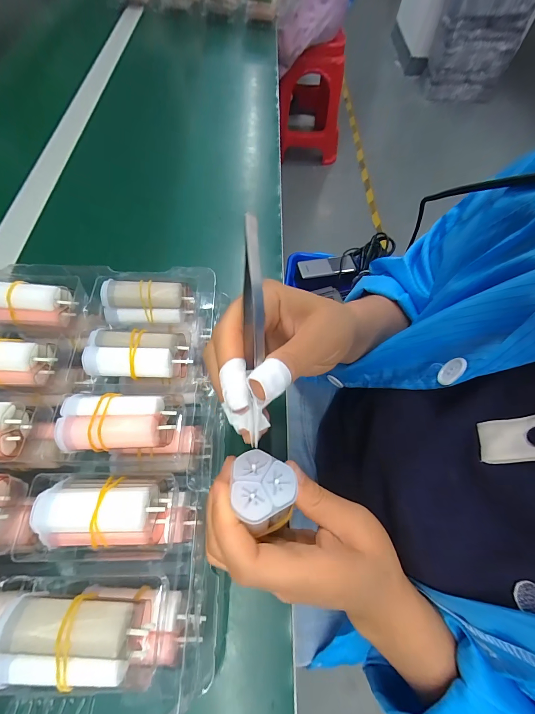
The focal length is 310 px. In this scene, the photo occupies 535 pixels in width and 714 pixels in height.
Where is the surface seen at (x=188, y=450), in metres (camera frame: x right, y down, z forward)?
(-0.058, 0.069, 0.224)

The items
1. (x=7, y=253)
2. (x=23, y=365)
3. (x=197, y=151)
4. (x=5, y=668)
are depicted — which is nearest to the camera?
(x=5, y=668)

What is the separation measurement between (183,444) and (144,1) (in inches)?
39.20

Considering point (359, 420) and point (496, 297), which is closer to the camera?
point (496, 297)

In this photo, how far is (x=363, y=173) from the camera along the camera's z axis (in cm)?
171.5

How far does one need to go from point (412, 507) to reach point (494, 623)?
6.6 cm

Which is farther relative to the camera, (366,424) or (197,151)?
(197,151)

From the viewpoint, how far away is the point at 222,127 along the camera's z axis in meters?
1.026

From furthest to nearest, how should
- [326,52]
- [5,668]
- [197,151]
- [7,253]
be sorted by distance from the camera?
[326,52] → [7,253] → [197,151] → [5,668]

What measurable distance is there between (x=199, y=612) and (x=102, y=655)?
59 mm

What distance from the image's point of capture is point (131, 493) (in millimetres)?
175

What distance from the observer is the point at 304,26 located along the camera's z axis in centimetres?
139.0

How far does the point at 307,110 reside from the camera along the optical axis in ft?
6.654

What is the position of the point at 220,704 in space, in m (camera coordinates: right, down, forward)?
(-0.028, 0.209, 0.180)

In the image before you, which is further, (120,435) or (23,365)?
(23,365)

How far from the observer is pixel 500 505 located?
17.2cm

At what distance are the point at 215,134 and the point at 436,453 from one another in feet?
3.999

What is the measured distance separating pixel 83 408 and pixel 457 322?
24.0 cm

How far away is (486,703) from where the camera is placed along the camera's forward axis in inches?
6.56

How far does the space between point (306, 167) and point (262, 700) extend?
2.013 meters

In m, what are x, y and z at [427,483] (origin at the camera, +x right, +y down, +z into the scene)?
(0.107, 0.085, 0.205)

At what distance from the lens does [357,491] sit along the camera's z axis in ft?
0.968

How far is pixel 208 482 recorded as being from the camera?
0.731 ft
